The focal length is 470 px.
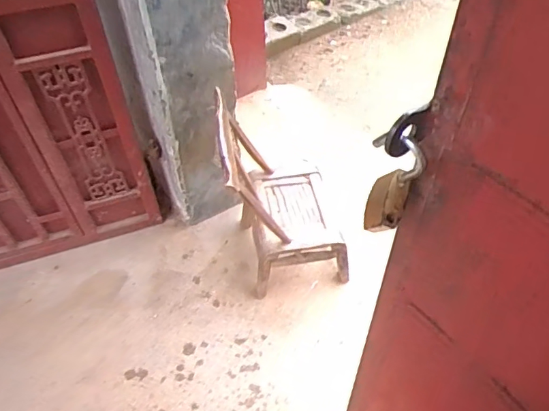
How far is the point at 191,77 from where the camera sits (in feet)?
4.847

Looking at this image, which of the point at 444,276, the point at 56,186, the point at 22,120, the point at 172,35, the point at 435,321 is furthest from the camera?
the point at 56,186

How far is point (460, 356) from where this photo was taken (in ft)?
1.799

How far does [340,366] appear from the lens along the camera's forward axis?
1.568m

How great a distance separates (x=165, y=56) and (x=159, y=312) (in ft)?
2.952

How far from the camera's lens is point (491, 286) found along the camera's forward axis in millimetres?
450

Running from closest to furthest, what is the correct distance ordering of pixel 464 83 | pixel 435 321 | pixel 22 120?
pixel 464 83
pixel 435 321
pixel 22 120

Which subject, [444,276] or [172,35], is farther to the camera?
[172,35]

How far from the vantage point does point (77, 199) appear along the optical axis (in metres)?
1.807

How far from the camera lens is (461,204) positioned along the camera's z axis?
43.2 centimetres

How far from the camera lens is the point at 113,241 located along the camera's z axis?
6.341ft

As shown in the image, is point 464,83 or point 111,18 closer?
point 464,83

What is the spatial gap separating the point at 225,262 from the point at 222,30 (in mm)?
867

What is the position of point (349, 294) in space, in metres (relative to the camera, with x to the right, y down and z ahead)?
(0.277, 0.330, 1.726)

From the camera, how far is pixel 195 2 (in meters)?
1.349

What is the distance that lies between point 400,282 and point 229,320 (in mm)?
1197

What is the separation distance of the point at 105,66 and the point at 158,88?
0.172 m

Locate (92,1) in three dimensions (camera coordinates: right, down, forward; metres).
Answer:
(-0.508, -0.573, 1.313)

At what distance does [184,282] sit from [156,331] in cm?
20.7

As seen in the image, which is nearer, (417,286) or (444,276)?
(444,276)

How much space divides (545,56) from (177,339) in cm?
155.3

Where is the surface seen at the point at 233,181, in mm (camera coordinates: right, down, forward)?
(-109, -65, 1266)

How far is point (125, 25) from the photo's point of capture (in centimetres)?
148.0
